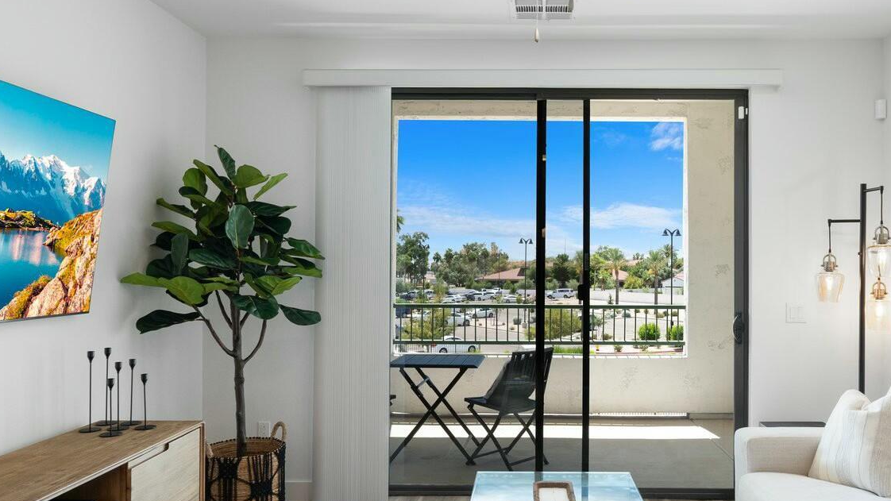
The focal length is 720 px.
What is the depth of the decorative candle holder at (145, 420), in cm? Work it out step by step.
Edges: (147, 373), (140, 430)
Physical span ≈ 23.7 cm
Apparent span = √((147 - 140)² + (430 - 373)²) = 57 px
Distance from the camera = focal length × physical span / apparent span = 720 × 23.7 / 57 = 299.4 cm
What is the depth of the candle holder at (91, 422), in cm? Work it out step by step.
Edges: (94, 351), (84, 433)
Physical span ≈ 33.6 cm
Apparent span = √((94 - 84)² + (433 - 351)²) = 83 px
Distance from the camera = focal length × physical span / apparent span = 720 × 33.6 / 83 = 291.5 cm
